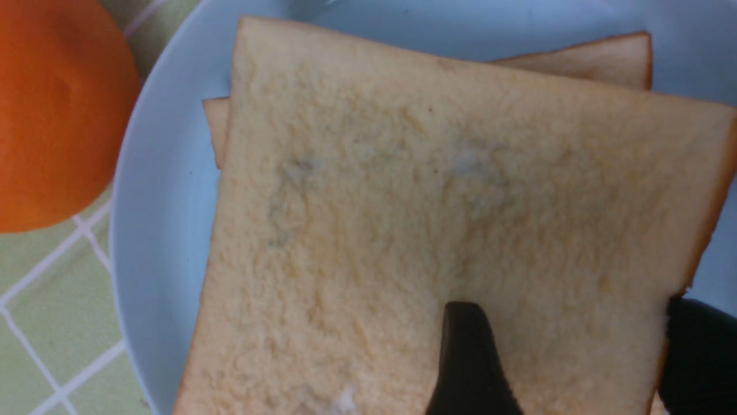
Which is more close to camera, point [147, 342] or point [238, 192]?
point [238, 192]
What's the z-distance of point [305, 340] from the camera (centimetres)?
12.3 centimetres
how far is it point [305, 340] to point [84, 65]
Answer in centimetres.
9.3 centimetres
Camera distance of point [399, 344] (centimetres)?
11.8 centimetres
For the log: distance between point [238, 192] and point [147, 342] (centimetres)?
6.6 centimetres
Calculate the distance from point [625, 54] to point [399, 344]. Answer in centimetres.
8.3 centimetres
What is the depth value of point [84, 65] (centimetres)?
13.8 centimetres
